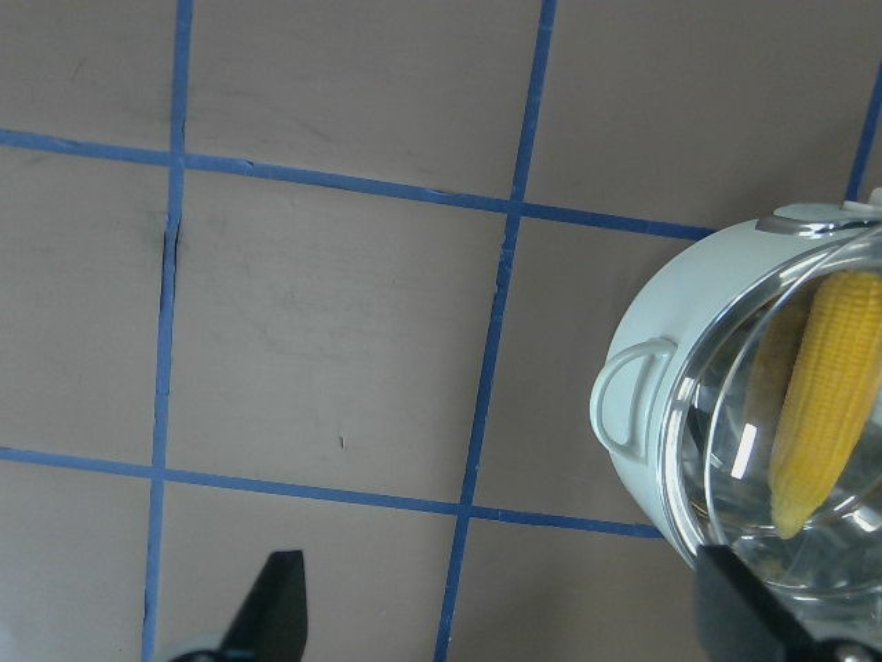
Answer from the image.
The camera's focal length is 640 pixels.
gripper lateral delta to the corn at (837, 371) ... Right by 229mm.
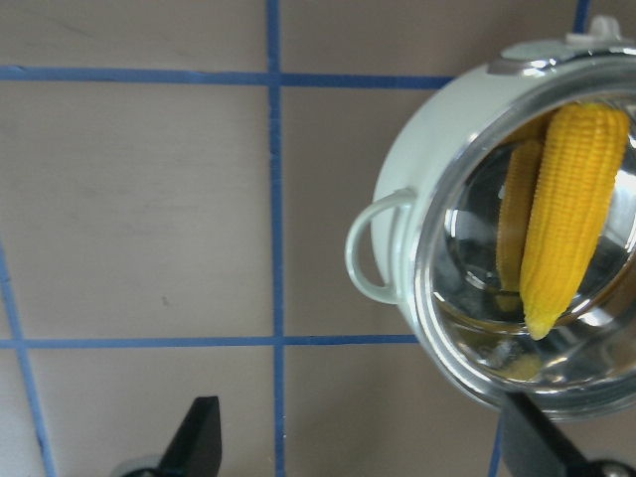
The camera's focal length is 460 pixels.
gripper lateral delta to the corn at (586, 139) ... Right by 154mm.
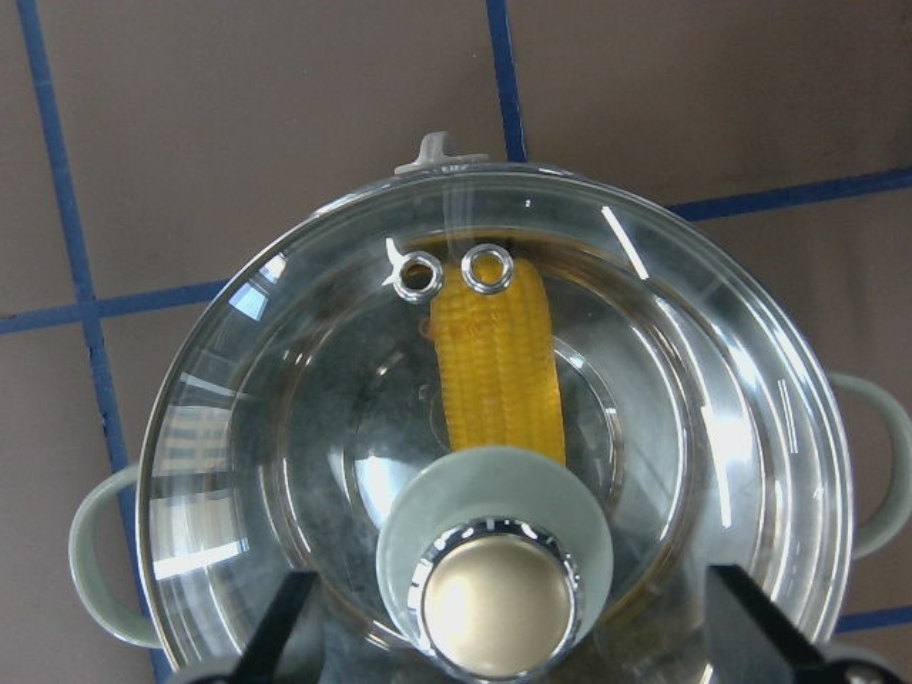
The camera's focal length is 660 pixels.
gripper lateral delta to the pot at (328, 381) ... Left by 67mm.
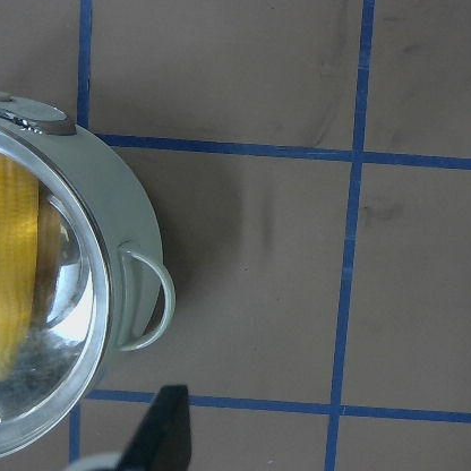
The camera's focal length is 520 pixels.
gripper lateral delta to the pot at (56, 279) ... Left by 207mm.
